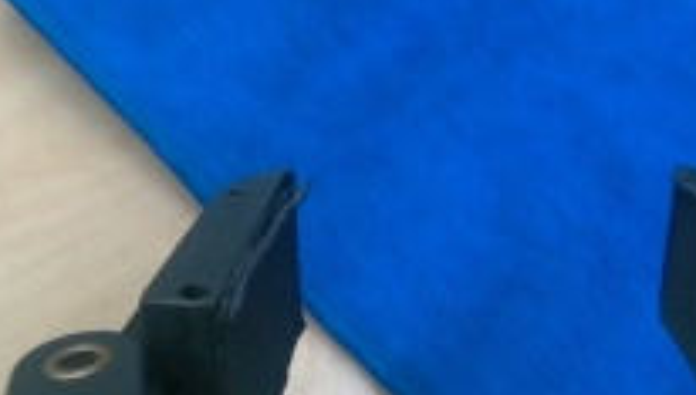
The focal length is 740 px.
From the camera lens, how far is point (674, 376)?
146mm

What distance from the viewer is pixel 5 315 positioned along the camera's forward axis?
169mm

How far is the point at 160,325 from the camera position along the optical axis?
0.073 m

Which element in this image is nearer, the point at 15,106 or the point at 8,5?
the point at 15,106

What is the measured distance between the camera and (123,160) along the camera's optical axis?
0.191 metres

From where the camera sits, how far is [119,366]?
0.069 m

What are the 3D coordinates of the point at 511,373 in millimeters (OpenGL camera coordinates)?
(34, -36, -150)

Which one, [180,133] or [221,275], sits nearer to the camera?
[221,275]

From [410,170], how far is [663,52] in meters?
0.081

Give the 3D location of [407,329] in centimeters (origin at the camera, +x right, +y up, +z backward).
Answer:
(1.3, -2.8, -15.8)

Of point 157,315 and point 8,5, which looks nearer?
point 157,315

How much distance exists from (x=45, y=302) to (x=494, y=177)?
0.107 meters

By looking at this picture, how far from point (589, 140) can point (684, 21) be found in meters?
0.054

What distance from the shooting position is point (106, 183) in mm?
187

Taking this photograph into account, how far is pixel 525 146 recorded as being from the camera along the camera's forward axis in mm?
181

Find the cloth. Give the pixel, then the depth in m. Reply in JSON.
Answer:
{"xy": [636, 32], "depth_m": 0.200}

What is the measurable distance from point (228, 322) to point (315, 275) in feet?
0.310

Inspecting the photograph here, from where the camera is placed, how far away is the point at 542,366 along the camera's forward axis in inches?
5.91
